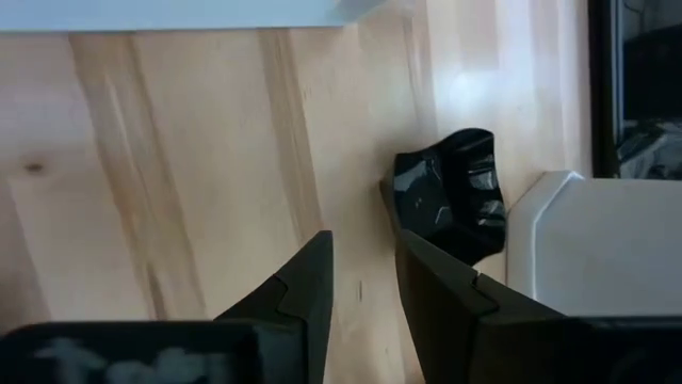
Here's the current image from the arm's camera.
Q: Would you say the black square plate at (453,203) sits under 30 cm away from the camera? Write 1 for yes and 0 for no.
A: 1
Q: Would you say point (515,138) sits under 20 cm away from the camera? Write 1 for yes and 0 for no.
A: 0
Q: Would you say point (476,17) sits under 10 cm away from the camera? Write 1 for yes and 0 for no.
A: 0
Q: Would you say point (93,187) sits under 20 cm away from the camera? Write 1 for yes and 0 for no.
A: 1
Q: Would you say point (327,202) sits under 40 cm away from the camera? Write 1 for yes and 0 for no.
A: 1
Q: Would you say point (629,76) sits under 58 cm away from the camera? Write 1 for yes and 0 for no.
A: 1
